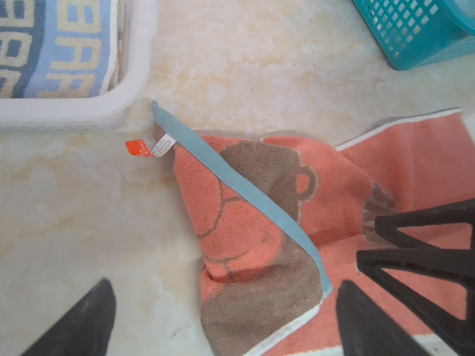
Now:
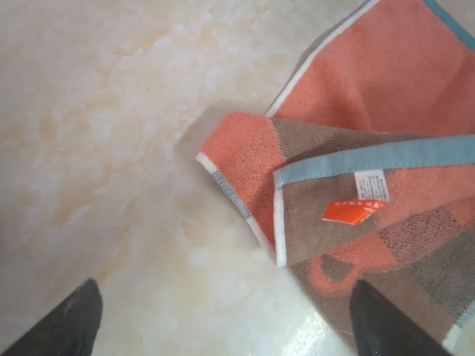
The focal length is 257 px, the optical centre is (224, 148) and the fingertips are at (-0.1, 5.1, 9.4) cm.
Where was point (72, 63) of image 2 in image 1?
[215, 50]
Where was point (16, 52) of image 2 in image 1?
[187, 27]
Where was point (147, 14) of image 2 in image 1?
[272, 46]
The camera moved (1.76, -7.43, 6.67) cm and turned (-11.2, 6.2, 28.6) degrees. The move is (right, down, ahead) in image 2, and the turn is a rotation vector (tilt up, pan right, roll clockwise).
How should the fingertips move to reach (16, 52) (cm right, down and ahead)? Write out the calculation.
In image 1: (187, 27)
Lens distortion: small, but non-square pixels can throw off triangulation
Depth by eye ~ 21.1 cm
Right of the camera ~ -17.0 cm
Down from the camera ~ -7.4 cm
Offset = (right, down, depth) - fingertips = (-17.0, -7.4, 21.1) - (-0.1, 5.1, 9.4) = (-16.9, -12.5, 11.7) cm
Between the fingers? no
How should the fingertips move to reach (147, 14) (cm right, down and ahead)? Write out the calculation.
In image 1: (272, 46)
Lens distortion: small
Corrected for the turn = (272, 46) rotated by (11.2, -6.2, -28.6) degrees = (175, -21)
Disparity in y = -21 - 14 = -35 px
Pixels from centre = -21 - 148 = -169 px
Depth = (focal length * move down - pixels from centre * move ahead) / disparity = (257 * (-7.43) - (-169) * 6.67) / (-35) = (-1909.51 - (-1127.23)) / (-35) = -782.28 / (-35) = 22.4 cm
Right of the camera ~ -6.6 cm
Down from the camera ~ -10.8 cm
Offset = (right, down, depth) - fingertips = (-6.6, -10.8, 22.4) - (-0.1, 5.1, 9.4) = (-6.5, -15.9, 13.0) cm
Between the fingers? no
